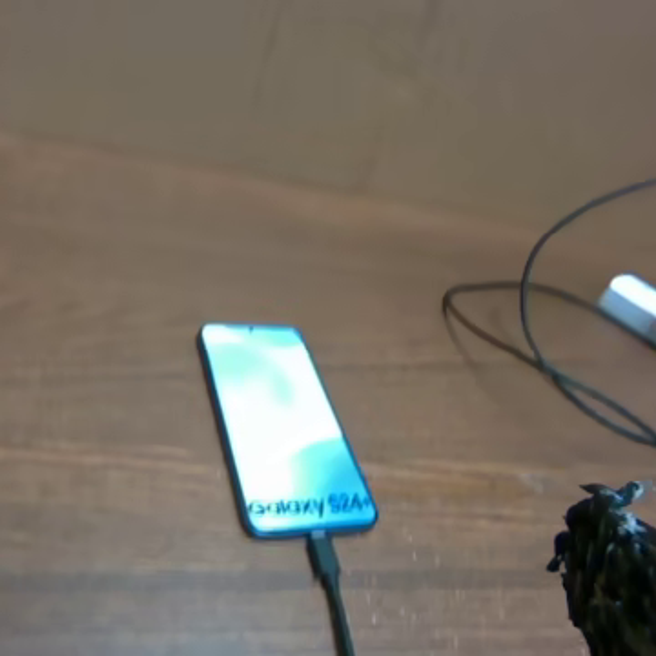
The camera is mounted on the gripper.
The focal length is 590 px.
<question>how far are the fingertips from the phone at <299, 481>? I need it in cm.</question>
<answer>I'd put it at 23.2 cm.</answer>
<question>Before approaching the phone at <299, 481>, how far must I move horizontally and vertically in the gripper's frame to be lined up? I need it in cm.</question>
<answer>You'd move 2.9 cm right and 14.2 cm down.</answer>
